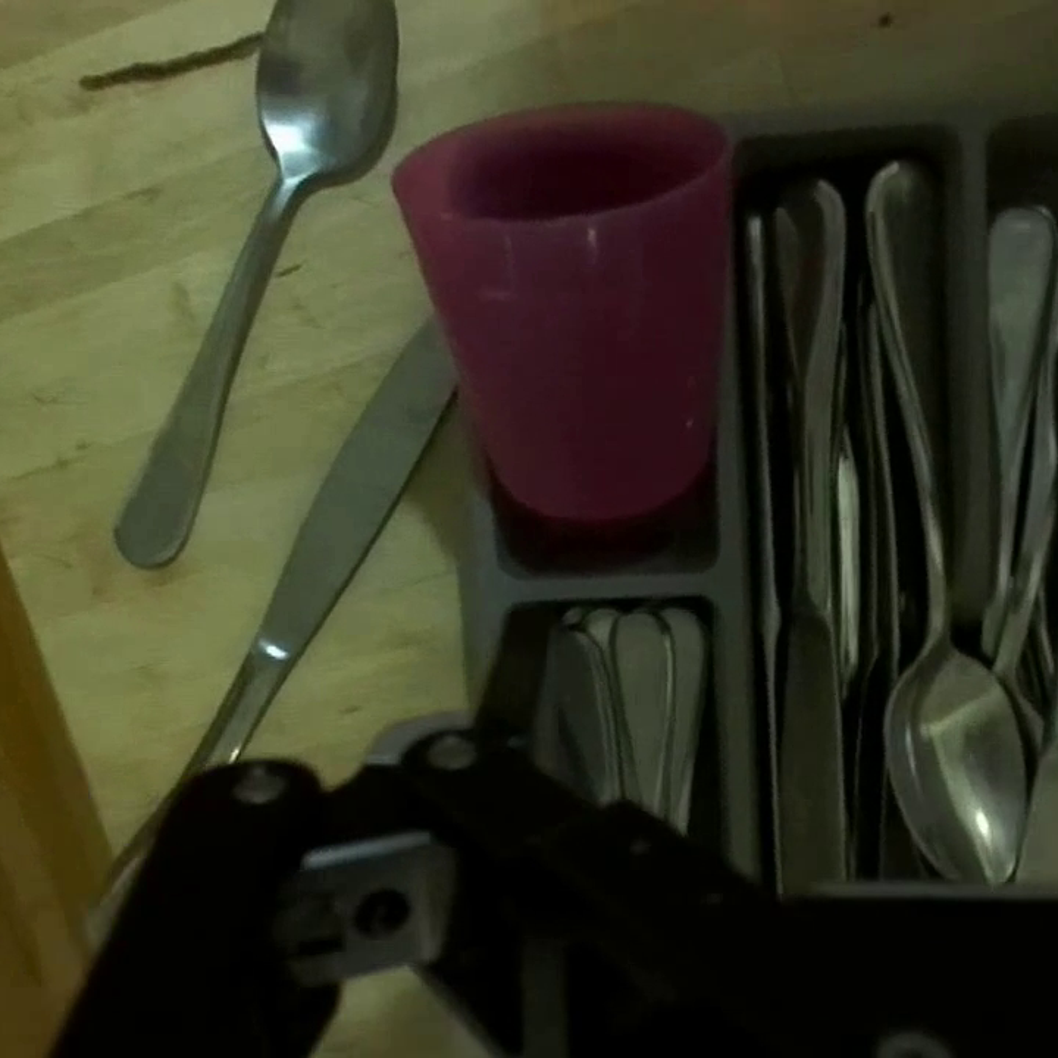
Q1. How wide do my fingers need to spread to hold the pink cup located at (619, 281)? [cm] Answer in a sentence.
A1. For the pink cup located at (619, 281), the width is 6.3 centimeters.

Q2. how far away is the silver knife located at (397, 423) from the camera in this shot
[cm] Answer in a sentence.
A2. In camera coordinates, the silver knife located at (397, 423) has a depth of 32.4 centimeters.

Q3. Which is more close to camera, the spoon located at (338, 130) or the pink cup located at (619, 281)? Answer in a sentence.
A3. Of the spoon located at (338, 130) and the pink cup located at (619, 281), the camera is closer to the pink cup.

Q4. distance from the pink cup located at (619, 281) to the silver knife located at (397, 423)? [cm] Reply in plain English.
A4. Straight-line distance, the pink cup located at (619, 281) to the silver knife located at (397, 423): 12.8 centimeters.

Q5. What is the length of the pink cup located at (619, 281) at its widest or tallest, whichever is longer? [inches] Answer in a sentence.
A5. The longest side of the pink cup located at (619, 281) is approximately 4.0 inches.

